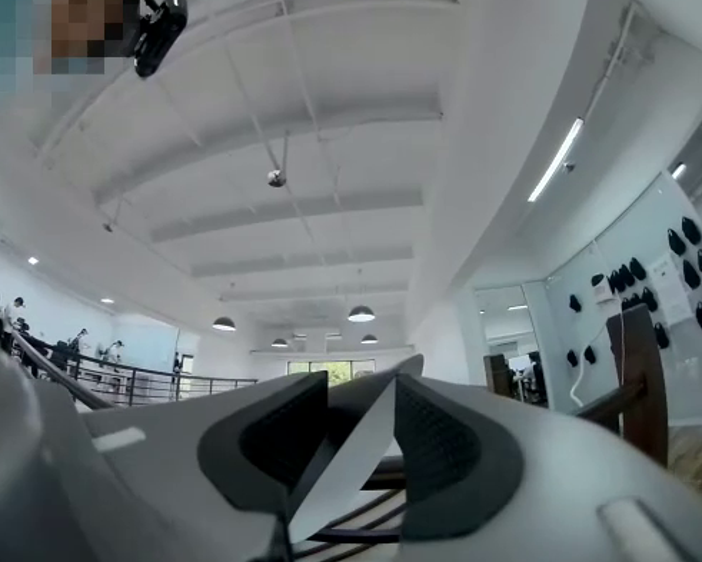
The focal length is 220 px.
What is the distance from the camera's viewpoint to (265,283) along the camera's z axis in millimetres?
5167

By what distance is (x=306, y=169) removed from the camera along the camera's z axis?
2.654m

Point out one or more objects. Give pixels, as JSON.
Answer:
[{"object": "wooden railing post", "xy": [638, 383]}]

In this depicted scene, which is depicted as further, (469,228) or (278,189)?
(278,189)

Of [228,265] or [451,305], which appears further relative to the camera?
[228,265]

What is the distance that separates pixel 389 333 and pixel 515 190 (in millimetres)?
5194

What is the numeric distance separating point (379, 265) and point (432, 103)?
3285 mm

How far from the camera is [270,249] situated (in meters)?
4.232

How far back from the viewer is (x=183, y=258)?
4.222m

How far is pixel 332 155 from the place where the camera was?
2.460 m

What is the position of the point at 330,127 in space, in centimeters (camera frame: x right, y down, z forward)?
(-23.1, -164.2, 201.5)

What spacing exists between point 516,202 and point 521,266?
243.8 cm

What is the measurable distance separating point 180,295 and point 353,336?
15.182 ft

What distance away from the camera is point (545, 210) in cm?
234.2

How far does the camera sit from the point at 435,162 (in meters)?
2.538

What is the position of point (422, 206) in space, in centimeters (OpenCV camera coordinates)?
(115.1, -120.0, 325.5)

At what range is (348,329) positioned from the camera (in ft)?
19.774

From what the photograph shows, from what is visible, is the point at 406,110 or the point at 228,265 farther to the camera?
the point at 228,265
